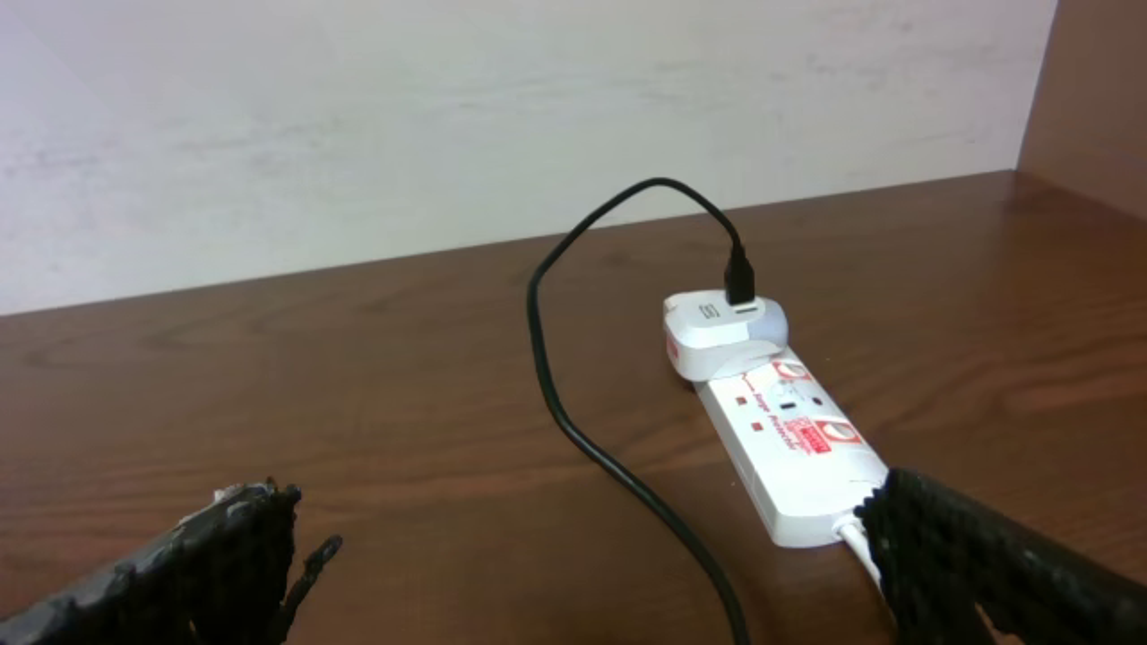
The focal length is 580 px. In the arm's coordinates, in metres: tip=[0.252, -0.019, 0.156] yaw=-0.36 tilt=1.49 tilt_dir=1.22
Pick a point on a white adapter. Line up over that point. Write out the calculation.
White adapter: at (723, 337)
Going straight down, the gripper lands: below the picture
Offset right in the picture ≈ 0.076 m
Offset up in the picture ≈ 0.225 m
Picture right, in the arm's axes = (cos(yaw), sin(yaw)) = (cos(-0.36), sin(-0.36)) = (0.936, -0.352)
Picture up, in the arm's axes = (-sin(yaw), cos(yaw)) = (0.352, 0.936)
Move = offset right × picture right + offset up × picture up = 0.076 × (0.936, -0.352) + 0.225 × (0.352, 0.936) = (0.150, 0.184) m
Target = tip + move = (0.252, -0.019) + (0.150, 0.184) = (0.402, 0.165) m
Distance to move = √(0.150² + 0.184²) = 0.237 m
Lined up before moving (within 0.02 m)? 0.237 ≥ 0.02, so no
